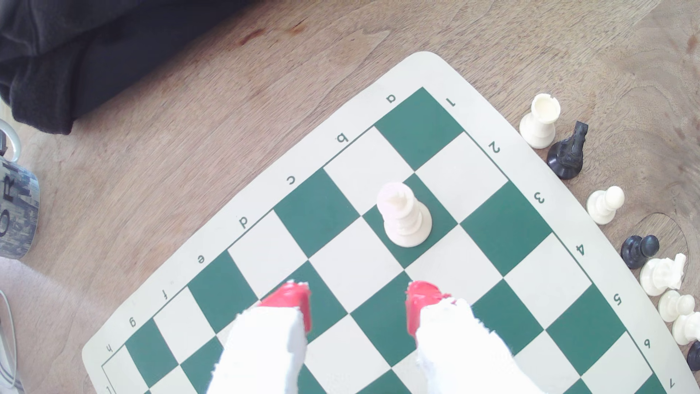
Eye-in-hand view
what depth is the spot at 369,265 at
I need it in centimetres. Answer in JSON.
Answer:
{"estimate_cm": 23.9}
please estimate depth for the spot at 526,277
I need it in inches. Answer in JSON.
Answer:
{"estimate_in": 8.7}
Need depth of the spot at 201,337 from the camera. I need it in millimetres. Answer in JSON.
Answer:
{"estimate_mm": 247}
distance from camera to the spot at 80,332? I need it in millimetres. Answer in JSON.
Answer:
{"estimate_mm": 269}
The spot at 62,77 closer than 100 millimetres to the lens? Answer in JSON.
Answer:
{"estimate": false}
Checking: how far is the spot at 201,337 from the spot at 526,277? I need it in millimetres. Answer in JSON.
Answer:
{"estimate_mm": 191}
